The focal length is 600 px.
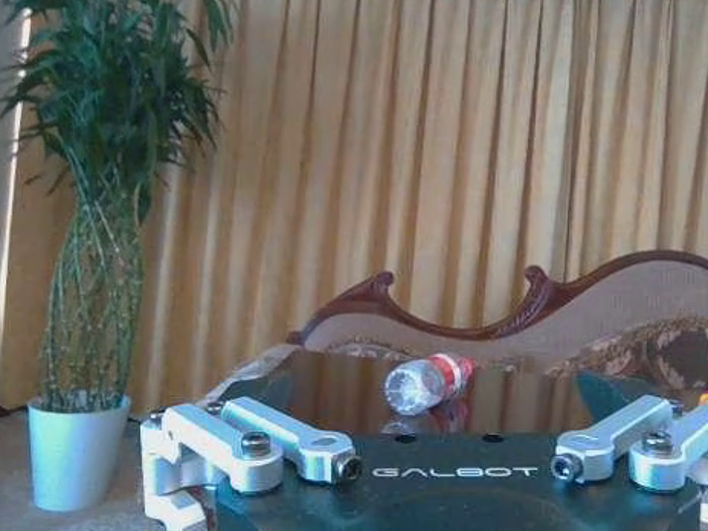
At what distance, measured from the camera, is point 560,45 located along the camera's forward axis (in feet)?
8.695

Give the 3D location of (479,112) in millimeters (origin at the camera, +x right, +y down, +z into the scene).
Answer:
(584, -714, 2734)

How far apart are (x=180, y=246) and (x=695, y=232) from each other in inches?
95.14

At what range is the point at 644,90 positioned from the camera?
8.835 feet

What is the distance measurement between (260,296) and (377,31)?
1.361 m

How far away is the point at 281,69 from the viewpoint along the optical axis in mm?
2817

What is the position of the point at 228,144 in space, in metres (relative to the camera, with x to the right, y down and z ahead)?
(-0.585, -0.571, 2.854)

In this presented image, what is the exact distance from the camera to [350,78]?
2.792 m

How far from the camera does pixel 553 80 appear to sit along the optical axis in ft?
8.732

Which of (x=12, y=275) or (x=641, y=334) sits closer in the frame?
(x=641, y=334)

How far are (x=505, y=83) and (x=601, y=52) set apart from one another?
482 mm

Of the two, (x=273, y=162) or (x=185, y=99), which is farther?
(x=273, y=162)

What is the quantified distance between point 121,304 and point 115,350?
0.580ft

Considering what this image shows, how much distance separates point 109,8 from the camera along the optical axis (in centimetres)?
217.9

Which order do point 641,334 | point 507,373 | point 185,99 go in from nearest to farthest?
1. point 507,373
2. point 641,334
3. point 185,99

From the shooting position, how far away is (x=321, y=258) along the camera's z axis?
2.850 metres

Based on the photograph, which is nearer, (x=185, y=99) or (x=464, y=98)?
(x=185, y=99)

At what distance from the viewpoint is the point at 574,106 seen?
2686mm

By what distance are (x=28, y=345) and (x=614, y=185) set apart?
9.378 feet

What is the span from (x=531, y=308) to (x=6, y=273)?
239.6cm

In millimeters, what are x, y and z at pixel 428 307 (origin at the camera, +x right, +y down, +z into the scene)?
(343, 191, 2771)

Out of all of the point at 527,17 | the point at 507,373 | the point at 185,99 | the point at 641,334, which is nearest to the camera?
the point at 507,373

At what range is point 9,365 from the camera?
9.739 ft
